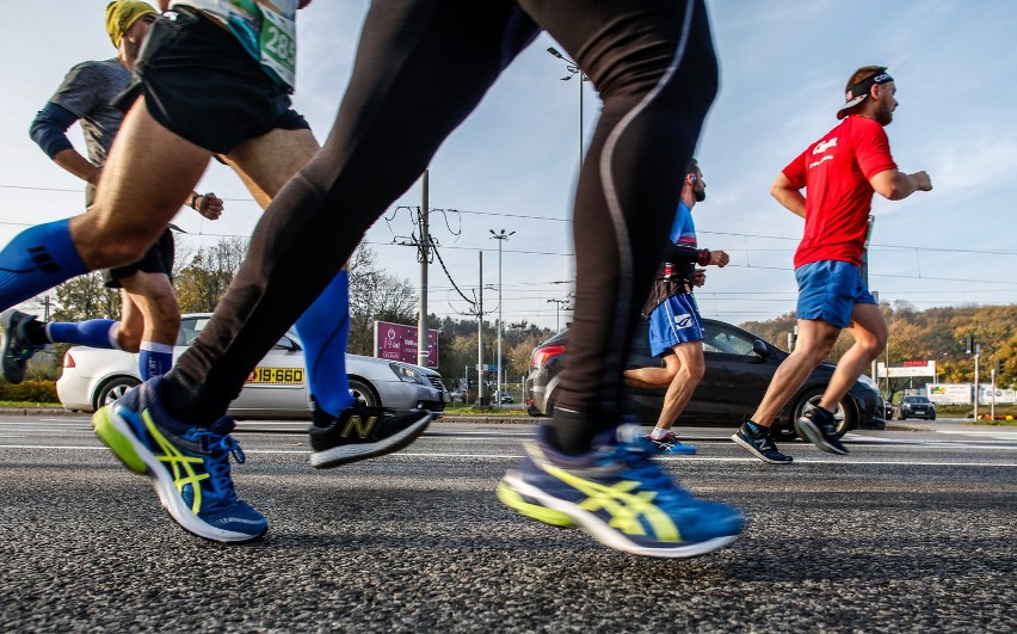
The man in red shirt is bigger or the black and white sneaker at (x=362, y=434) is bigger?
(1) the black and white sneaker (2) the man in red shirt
2
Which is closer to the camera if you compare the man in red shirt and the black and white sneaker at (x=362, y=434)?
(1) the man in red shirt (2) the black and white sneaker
2
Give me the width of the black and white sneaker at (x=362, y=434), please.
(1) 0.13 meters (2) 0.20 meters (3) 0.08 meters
1
